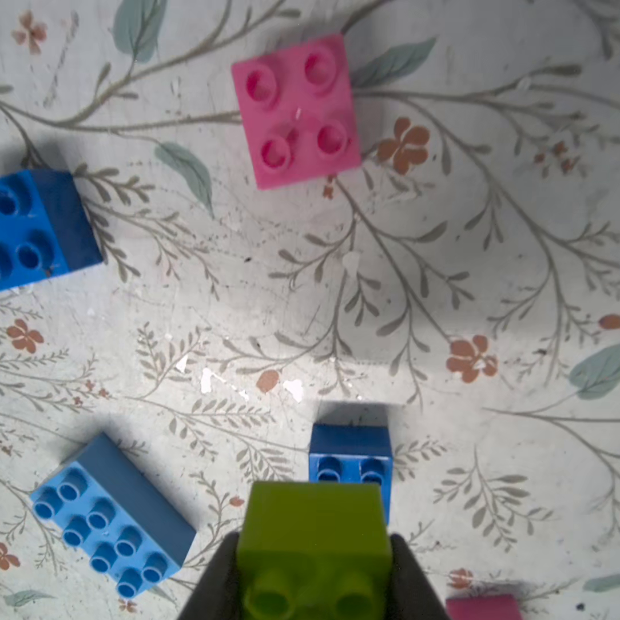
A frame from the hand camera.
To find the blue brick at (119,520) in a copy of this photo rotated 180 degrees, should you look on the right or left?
right

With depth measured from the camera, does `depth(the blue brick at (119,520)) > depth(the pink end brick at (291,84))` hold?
yes

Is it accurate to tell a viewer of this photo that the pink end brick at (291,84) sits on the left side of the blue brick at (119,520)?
no

